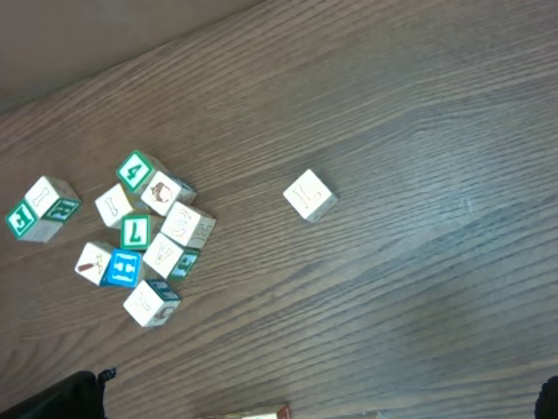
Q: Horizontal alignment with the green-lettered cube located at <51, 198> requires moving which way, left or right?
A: Left.
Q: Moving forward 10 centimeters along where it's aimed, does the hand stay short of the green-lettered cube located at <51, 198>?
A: Yes.
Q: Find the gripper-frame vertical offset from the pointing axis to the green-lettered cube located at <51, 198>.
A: 6.4 centimeters down.
